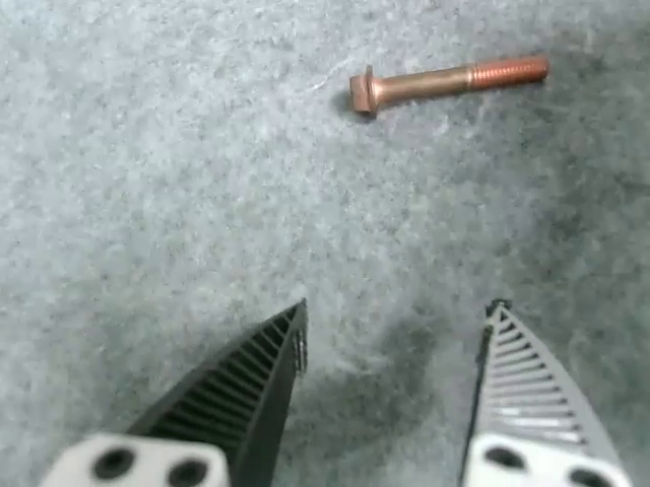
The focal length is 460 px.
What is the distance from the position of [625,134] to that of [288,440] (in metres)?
0.155

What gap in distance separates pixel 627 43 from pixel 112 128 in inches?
9.03

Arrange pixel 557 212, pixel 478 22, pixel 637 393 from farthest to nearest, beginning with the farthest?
1. pixel 478 22
2. pixel 557 212
3. pixel 637 393

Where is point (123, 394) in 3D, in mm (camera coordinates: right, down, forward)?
(-74, 55, 167)

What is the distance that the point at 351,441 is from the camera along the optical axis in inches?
5.60

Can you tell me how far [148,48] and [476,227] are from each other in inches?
7.81

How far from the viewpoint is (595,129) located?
16.5 centimetres

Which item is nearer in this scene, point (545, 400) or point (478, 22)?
point (545, 400)

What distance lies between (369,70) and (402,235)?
0.236 ft

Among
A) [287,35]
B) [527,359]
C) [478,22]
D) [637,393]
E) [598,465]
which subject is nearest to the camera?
[598,465]

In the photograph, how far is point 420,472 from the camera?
134 millimetres

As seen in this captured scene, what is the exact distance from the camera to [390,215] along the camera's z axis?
0.560 feet

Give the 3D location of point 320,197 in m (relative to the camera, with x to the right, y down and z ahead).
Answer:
(-0.002, -0.018, 0.182)

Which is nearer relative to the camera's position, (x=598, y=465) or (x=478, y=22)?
(x=598, y=465)

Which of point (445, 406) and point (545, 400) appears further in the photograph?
point (445, 406)

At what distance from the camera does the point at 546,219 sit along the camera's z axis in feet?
0.510

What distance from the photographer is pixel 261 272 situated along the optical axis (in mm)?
174

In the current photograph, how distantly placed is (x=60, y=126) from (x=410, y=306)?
204 mm

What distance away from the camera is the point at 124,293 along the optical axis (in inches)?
7.29

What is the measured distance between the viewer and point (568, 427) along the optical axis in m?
0.084

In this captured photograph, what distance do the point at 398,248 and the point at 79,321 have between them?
5.13 inches

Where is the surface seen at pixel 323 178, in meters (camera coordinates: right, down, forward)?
(-0.001, -0.026, 0.185)

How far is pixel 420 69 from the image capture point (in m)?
0.195
